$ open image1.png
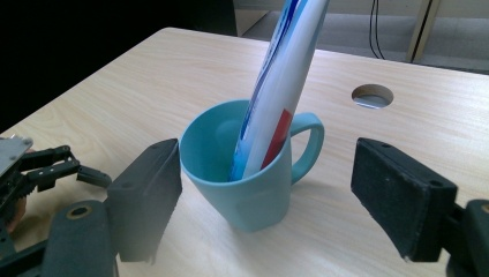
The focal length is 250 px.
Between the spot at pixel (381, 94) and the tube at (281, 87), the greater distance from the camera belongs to the spot at pixel (381, 94).
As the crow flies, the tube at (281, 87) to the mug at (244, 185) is 3 inches.
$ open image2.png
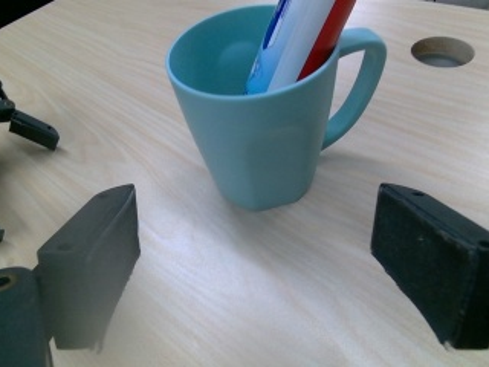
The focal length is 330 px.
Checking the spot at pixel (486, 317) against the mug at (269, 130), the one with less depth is the spot at pixel (486, 317).
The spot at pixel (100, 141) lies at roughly 11 inches from the camera.
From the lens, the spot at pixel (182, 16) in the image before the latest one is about 62 inches away.
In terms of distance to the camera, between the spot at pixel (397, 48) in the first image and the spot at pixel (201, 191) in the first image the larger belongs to the spot at pixel (397, 48) in the first image.
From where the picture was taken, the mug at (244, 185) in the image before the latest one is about 6 inches away.
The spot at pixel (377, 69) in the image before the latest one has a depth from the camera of 14 inches.
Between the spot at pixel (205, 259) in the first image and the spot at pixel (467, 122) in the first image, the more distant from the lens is the spot at pixel (467, 122) in the first image.
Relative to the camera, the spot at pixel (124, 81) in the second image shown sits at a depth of 14 inches.
